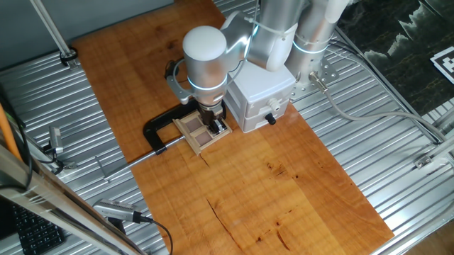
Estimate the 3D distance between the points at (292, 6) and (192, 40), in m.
0.22
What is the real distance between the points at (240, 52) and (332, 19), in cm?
37.1
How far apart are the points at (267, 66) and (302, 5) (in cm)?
15.4
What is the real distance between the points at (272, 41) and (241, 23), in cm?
8.6
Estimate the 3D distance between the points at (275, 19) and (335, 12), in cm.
32.3
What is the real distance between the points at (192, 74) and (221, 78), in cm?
7.2
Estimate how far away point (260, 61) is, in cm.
76.5
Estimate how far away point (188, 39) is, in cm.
67.4
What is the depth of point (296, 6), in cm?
67.9
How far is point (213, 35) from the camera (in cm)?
67.4
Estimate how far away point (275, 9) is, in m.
0.68
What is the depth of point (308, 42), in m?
1.05
